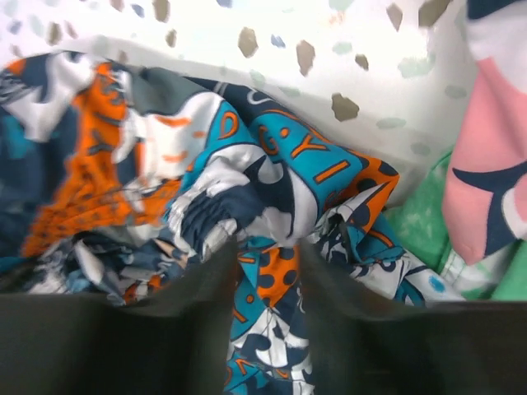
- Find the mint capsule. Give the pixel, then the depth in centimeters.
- No mint capsule in this image.
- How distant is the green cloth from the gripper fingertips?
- About 9.6 cm.
